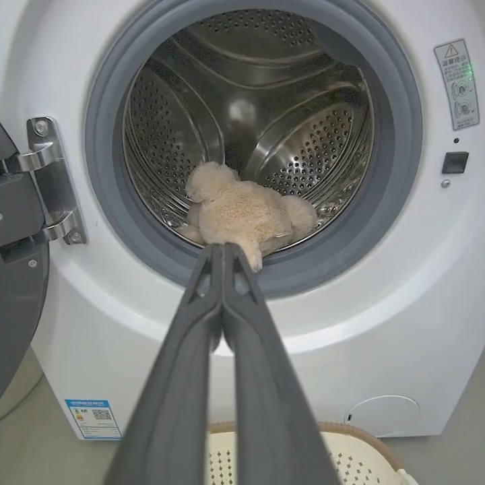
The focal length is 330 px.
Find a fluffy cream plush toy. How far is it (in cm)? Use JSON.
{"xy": [242, 214], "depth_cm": 44.0}
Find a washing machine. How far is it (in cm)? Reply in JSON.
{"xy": [14, 118], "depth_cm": 31.3}
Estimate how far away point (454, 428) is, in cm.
55.7
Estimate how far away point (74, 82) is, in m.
0.307
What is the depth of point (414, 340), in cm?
41.6
